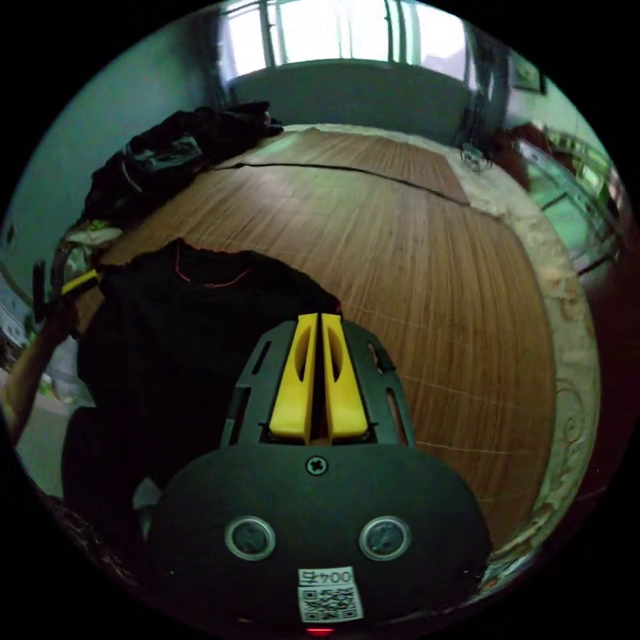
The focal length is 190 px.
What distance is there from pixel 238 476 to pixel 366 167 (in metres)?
0.607

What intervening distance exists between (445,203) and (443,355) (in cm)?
38.7

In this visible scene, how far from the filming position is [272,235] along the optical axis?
0.281 metres

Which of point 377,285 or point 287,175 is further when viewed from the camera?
point 287,175

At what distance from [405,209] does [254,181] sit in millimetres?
379

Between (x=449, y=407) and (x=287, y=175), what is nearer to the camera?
(x=449, y=407)

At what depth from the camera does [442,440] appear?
0.151 m

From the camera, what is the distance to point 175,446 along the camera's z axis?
13.6 cm

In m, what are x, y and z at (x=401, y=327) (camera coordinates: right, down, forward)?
(0.093, 0.003, 0.207)

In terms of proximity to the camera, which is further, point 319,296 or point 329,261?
point 329,261

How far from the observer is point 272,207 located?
0.319 meters

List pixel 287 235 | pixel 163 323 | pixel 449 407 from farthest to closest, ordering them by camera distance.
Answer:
pixel 287 235, pixel 163 323, pixel 449 407

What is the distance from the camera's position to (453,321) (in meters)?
0.209

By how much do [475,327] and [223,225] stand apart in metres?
0.464

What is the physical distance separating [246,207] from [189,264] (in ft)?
0.568

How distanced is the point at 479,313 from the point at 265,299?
11.67 inches

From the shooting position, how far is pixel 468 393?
17.0cm

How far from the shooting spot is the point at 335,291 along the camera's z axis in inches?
9.03

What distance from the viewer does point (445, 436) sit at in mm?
153

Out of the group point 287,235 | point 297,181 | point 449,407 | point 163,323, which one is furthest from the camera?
point 297,181

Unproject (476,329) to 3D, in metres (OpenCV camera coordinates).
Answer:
(0.213, 0.007, 0.203)

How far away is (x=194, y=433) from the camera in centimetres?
14.5

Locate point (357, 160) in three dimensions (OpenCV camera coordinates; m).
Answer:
(0.107, -0.487, 0.419)
